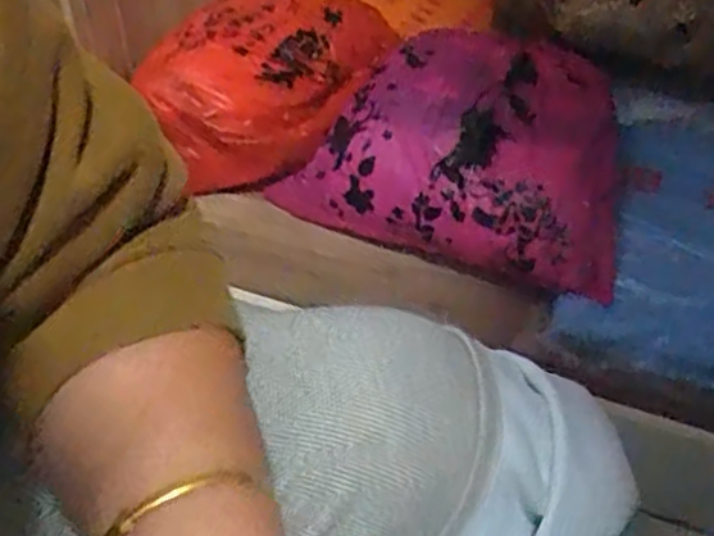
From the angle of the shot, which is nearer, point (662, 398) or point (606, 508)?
point (606, 508)

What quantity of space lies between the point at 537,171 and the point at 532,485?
38.0 cm

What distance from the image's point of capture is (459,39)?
0.85 metres

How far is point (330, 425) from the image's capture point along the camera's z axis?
352 mm

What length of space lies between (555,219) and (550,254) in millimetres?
31

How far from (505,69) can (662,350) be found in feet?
1.06

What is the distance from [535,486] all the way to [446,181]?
0.40 metres

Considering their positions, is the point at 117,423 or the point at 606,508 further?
the point at 606,508

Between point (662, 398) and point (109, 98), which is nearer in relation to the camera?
point (109, 98)

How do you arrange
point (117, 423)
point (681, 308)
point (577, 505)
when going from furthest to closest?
point (681, 308), point (577, 505), point (117, 423)

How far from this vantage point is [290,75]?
0.86 metres

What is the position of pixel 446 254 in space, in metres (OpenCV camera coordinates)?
(0.085, -0.013, 0.768)

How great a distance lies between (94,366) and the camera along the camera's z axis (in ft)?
0.94

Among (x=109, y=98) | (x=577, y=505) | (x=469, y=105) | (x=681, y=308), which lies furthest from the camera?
(x=469, y=105)

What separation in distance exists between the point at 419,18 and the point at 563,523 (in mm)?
723

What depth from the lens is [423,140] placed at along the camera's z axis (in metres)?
0.76

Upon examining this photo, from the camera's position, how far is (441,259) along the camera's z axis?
0.77 meters

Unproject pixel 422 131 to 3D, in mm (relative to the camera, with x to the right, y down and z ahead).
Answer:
(62, -128, 763)

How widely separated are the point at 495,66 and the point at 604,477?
0.50 meters

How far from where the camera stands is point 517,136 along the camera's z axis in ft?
2.43

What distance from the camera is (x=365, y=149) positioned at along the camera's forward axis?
0.79 metres

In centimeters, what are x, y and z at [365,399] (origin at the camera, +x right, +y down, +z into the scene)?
(0.4, 5.7, 35.8)

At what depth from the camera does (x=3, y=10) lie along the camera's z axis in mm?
260
